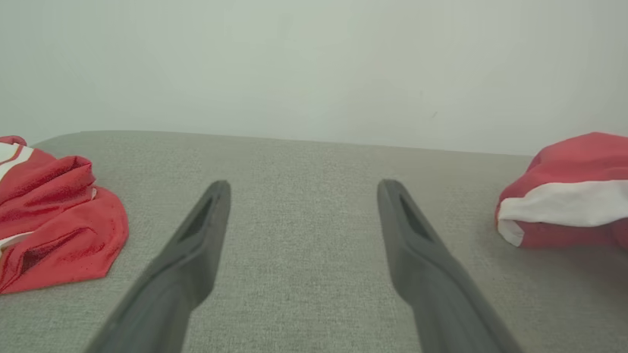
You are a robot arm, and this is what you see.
What depth would a depth sensor at the camera report for the point at (15, 334)?

210 millimeters

Am I right that the point at (622, 202) is closer to the camera than the point at (104, 146), or not?

yes

How far does the camera sit from the point at (23, 318)?

219 millimeters

What's the distance to the point at (562, 250) from the camera position?

317 millimeters

Determine whether the point at (403, 258) is positioned farther from the camera than the point at (621, 30).

no

The point at (622, 202) to the point at (621, 30), how far?

534 millimeters

